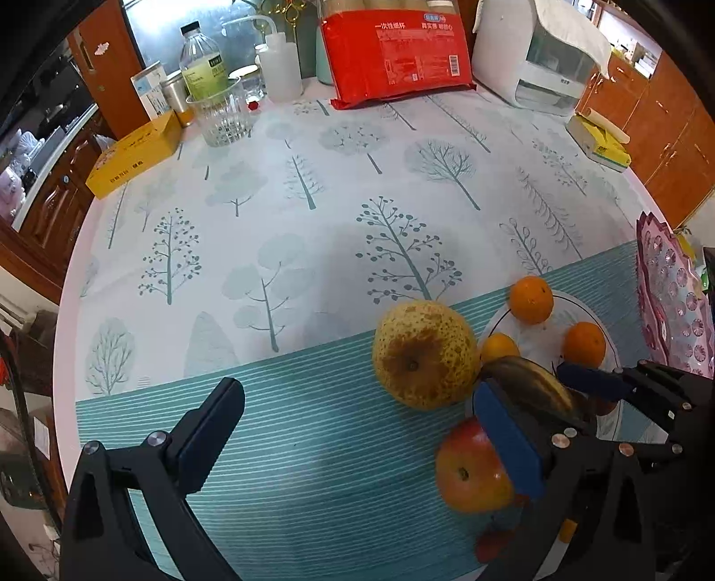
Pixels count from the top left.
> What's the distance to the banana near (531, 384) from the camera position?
12.9 cm
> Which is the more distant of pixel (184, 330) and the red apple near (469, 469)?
pixel (184, 330)
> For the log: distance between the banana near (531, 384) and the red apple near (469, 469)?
6.0 cm
